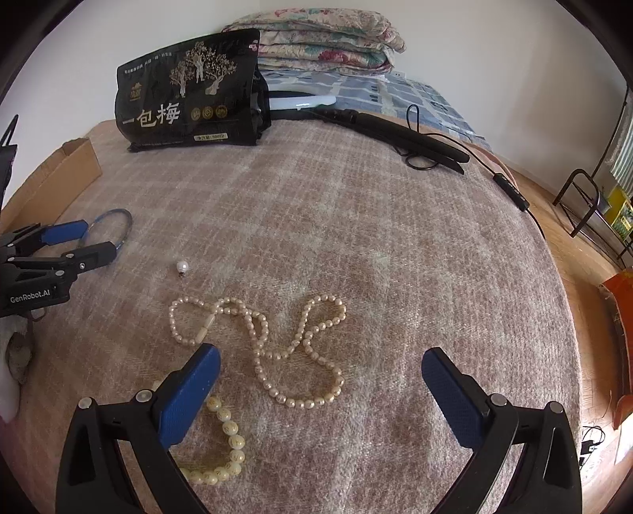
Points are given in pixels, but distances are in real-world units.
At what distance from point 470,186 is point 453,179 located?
0.025m

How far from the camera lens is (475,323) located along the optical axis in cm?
13.9

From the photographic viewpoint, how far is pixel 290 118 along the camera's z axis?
0.306m

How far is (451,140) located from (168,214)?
40.4 cm

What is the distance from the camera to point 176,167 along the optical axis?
223 millimetres

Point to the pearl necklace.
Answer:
(277, 356)

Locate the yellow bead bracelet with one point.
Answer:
(237, 441)

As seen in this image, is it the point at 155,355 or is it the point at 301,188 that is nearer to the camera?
the point at 155,355

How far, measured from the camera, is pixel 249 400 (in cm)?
10.7

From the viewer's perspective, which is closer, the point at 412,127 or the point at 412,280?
the point at 412,280

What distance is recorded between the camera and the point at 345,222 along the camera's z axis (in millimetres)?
183

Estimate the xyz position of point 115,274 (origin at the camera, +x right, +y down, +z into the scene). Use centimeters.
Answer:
(-15.8, 0.0, 14.0)

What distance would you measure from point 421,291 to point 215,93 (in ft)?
0.963

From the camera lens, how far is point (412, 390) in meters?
0.116

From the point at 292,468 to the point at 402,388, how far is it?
2.80 inches

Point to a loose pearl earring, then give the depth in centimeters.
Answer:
[182,267], 14.5 centimeters

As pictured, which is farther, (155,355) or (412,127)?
(412,127)

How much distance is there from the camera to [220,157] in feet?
0.768

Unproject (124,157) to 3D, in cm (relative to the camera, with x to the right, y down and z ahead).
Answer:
(-29.7, -18.0, 24.9)

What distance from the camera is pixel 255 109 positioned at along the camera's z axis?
22.6 cm
